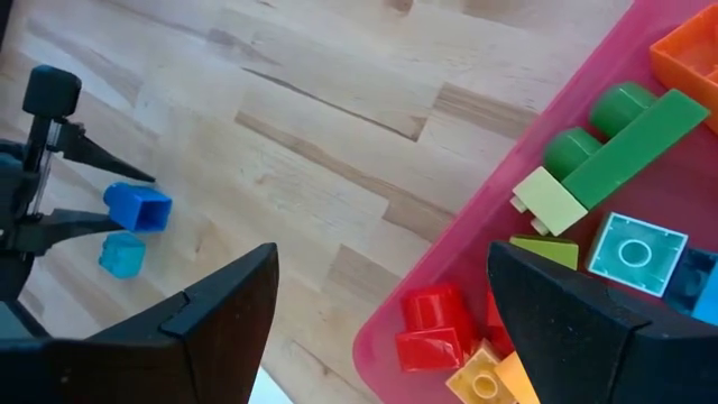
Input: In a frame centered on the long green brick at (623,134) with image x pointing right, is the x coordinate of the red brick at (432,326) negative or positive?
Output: negative
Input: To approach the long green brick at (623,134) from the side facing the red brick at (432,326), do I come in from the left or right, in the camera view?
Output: left
